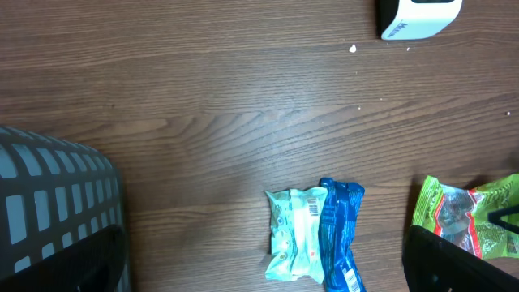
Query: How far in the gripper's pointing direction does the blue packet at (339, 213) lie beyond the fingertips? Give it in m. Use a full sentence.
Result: The approach-axis offset between the TCP and the blue packet at (339, 213) is 0.208 meters.
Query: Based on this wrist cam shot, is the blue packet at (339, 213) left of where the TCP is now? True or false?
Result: False.
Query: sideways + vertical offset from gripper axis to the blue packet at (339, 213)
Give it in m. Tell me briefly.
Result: You'd move 0.107 meters to the right and 0.165 meters down.
